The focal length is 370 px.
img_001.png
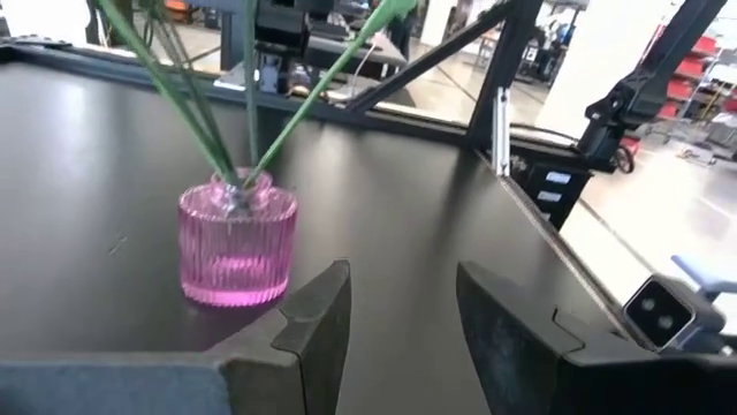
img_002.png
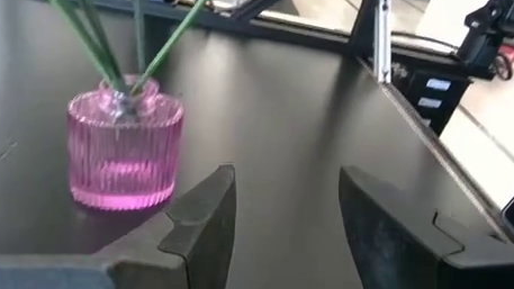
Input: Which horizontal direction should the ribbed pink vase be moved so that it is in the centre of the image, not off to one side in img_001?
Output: right
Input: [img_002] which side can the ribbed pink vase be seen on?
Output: left
